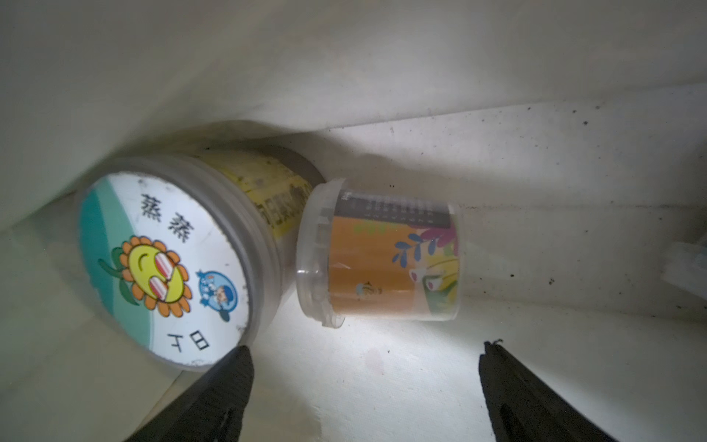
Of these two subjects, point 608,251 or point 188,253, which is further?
point 608,251

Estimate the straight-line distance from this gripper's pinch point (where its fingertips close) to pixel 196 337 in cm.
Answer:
7.2

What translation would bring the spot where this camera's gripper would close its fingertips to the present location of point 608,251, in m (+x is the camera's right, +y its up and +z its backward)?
(0.118, 0.036, -0.023)

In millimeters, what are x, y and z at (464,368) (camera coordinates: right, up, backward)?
(54, -73, -129)

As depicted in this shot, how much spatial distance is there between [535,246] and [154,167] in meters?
0.17

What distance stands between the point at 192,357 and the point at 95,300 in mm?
53

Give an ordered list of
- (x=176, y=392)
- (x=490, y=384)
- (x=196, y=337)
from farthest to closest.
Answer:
(x=176, y=392) → (x=196, y=337) → (x=490, y=384)

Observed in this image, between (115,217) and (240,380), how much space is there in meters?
0.08

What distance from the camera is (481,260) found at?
136 mm

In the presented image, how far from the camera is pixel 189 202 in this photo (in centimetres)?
9.0

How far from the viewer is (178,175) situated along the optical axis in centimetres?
9.1

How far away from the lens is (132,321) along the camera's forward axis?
0.365 ft

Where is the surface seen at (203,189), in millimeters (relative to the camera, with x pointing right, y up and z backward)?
(-58, 10, -92)

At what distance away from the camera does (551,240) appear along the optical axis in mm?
126

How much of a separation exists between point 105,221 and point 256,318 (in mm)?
70

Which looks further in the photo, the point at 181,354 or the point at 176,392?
the point at 176,392

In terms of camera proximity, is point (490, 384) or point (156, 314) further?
point (156, 314)

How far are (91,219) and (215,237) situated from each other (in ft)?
0.18

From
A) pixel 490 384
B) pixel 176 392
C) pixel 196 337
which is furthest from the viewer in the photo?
pixel 176 392

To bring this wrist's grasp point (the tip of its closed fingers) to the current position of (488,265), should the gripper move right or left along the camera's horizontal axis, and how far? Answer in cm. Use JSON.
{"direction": "right", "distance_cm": 6.9}

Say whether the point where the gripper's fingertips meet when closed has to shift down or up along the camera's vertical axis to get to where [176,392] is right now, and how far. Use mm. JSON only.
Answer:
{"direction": "down", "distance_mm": 37}

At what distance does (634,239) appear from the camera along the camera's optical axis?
0.12 m

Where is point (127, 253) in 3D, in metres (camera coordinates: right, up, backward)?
(-0.095, -0.013, -0.101)

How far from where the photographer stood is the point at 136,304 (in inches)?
4.25

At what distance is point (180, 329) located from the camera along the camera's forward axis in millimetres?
106

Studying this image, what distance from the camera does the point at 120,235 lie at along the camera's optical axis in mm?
99
